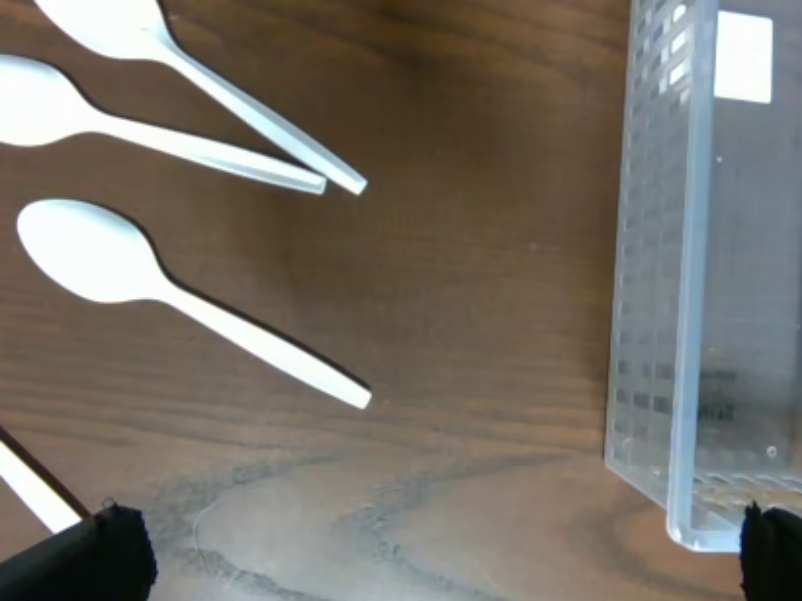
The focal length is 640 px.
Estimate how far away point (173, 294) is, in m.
0.28
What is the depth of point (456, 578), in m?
0.29
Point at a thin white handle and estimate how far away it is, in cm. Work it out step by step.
Pixel: (253, 337)
Edge pixels: (168, 292), (366, 400)
Span in pixels = √((366 - 168)² + (400 - 292)²) = 226 px
Real span ≈ 9.9 cm
Distance = focal length × real span / span in pixels = 640 × 9.9 / 226 = 28.0 cm
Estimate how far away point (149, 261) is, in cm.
27.5
